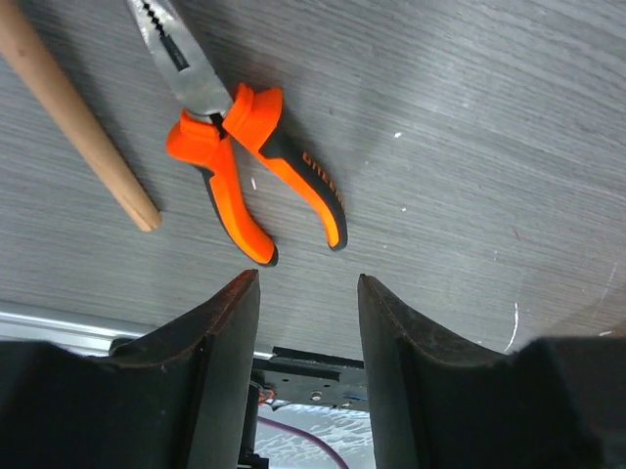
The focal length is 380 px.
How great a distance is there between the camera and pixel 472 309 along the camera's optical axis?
0.877 feet

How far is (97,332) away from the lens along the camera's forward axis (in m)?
0.298

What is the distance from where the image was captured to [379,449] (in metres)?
0.099

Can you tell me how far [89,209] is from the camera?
0.646ft

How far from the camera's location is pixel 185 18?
0.113 meters

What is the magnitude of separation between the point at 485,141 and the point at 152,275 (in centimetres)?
20.3

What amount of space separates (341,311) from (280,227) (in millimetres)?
96

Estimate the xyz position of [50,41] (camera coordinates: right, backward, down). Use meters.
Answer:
(-0.092, -0.133, -0.068)

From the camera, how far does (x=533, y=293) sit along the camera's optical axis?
9.92 inches

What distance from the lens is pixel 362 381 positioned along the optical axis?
0.368 m

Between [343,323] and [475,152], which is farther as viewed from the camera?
[343,323]

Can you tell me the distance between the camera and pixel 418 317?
0.100m

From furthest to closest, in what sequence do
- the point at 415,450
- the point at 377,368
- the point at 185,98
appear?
the point at 185,98
the point at 377,368
the point at 415,450

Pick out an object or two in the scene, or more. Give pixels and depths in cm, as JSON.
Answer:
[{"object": "wooden handle", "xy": [78, 117], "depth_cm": 14.4}]

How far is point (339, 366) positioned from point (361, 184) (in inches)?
8.58

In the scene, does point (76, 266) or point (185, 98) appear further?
point (76, 266)

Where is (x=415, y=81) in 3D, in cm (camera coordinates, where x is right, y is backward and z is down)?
(3.8, -14.3, -5.8)

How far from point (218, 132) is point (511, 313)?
23.8 centimetres
